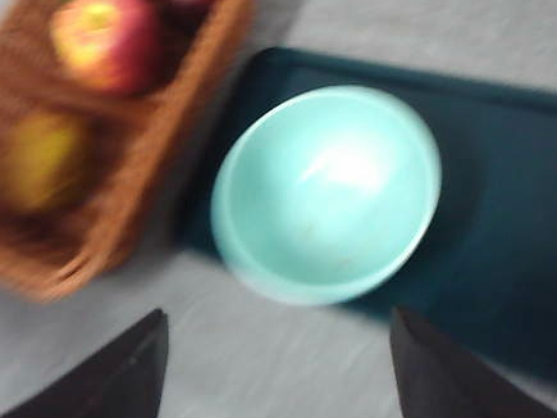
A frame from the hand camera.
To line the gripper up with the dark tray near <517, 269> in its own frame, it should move 0.13 m right and 0.08 m down.
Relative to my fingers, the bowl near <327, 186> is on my right.
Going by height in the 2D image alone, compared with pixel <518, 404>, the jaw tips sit higher.
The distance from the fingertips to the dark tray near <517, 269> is 0.24 m.
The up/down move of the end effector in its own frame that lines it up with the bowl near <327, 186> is 0.06 m down.
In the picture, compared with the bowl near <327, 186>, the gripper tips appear lower.
